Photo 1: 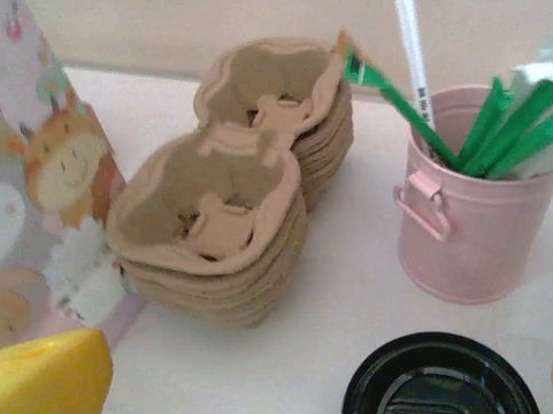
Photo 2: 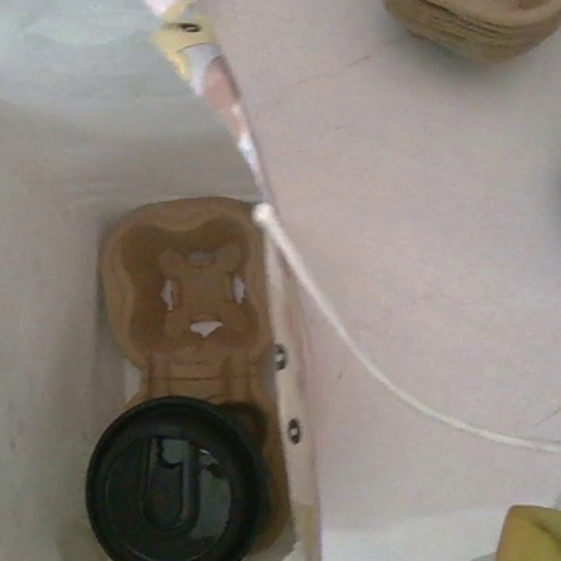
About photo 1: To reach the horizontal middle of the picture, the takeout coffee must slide left.
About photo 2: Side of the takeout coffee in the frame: left.
